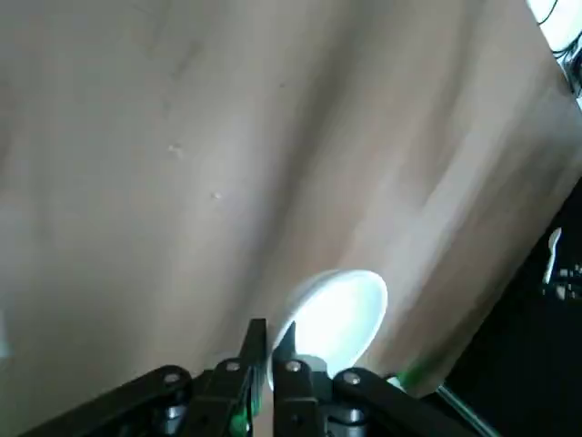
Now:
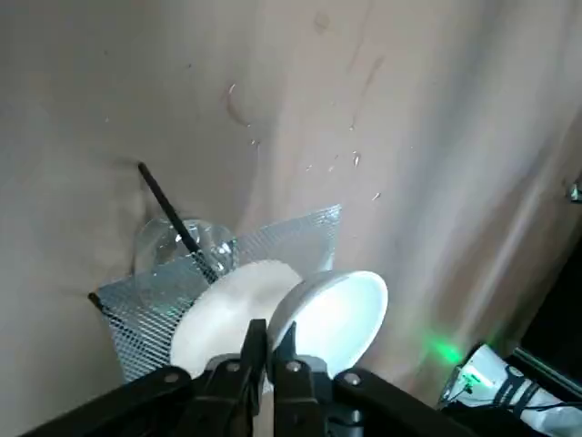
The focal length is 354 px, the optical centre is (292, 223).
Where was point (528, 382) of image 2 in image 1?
hidden
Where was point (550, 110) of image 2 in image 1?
[450, 144]
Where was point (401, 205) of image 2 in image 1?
[246, 211]
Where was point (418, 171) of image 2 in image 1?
[268, 178]
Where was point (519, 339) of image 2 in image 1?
[442, 378]
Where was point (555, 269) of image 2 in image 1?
[480, 311]
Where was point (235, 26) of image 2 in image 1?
out of view
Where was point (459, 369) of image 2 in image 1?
hidden
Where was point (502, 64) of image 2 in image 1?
[375, 82]
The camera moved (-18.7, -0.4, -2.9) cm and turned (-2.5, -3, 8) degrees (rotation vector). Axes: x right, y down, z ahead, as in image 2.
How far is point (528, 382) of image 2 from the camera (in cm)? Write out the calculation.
Same point in image 1: hidden, so can't triangulate
Estimated depth: about 103.2 cm
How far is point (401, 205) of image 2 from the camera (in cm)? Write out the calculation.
Same point in image 1: (246, 211)
Lens distortion: small
Corrected for the turn = (246, 211) rotated by (2.5, 3, -8) degrees = (262, 201)
Disparity in x = 262 - 401 = -139 px
Pixels from centre = 262 - 292 = -30 px
Depth = (focal length * move right - pixels from centre * move ahead) / disparity = (354 * (-18.7) - (-30) * (-2.9)) / (-139) = (-6619.8 - 87) / (-139) = -6706.8 / (-139) = 48.3 cm
